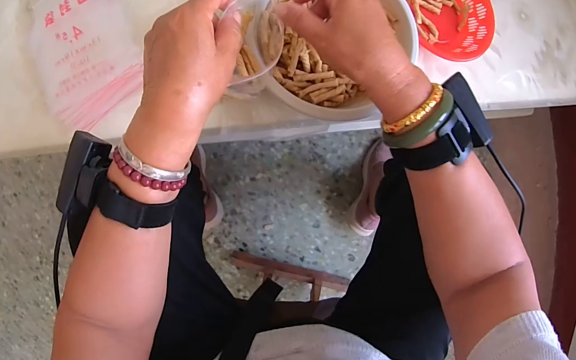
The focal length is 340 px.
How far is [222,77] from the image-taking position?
0.23 meters

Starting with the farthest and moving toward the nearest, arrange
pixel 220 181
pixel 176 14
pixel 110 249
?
pixel 220 181, pixel 110 249, pixel 176 14

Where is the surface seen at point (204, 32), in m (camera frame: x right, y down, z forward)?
(-0.057, -0.104, 0.218)

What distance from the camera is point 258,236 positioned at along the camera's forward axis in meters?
0.85

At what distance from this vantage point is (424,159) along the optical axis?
10.28 inches

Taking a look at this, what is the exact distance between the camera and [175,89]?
0.21 m

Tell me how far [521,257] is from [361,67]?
22.8 centimetres

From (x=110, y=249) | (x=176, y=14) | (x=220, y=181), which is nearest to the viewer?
(x=176, y=14)

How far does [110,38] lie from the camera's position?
1.190 ft

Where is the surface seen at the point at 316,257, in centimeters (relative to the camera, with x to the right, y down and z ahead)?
(7.5, 19.8, 85.7)

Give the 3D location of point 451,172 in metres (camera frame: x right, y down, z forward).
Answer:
(0.135, -0.003, 0.257)

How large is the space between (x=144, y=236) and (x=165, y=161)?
66 mm

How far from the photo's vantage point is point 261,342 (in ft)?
1.20

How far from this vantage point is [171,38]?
0.21m

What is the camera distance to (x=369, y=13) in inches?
9.54

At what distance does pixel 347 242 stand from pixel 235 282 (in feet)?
0.99

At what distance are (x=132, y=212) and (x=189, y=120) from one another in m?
0.08

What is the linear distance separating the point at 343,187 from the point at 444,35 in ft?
1.68

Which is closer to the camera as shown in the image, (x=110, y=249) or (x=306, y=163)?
(x=110, y=249)

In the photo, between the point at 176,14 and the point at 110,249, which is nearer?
the point at 176,14

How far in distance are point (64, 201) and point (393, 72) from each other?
288mm

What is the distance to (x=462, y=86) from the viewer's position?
279 mm
